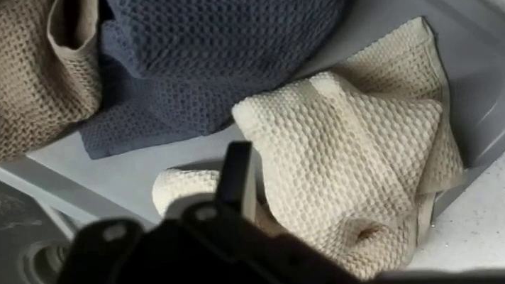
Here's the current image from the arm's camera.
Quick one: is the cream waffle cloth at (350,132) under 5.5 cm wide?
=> no
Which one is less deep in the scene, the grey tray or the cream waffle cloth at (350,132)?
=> cream waffle cloth
